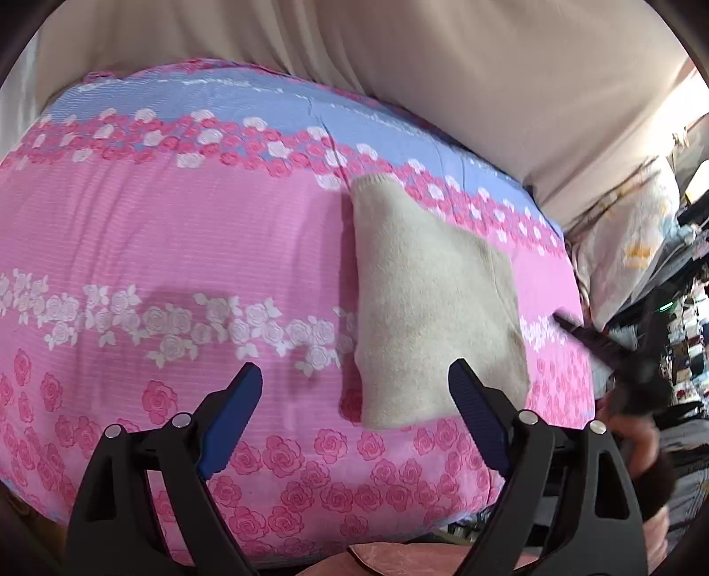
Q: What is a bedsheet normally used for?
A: A bedsheet is normally used to cover a mattress so that a person may sleep on it comfortably.
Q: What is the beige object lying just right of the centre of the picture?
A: A folded piece of fabric
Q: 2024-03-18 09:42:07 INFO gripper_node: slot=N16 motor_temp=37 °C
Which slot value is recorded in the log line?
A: The recorded slot value is N16.
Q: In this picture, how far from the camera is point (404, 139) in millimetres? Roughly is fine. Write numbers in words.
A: Five hundred eleven millimetres.
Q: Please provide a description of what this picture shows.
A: The picture shows a gripper with dark jaws above a pink and blue bed cover with a rose pattern, on which a beige folded cloth is lying, with assorted clutter at the right.
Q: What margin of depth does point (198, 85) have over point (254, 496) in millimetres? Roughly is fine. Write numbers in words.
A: One hundred sixty-five millimetres.
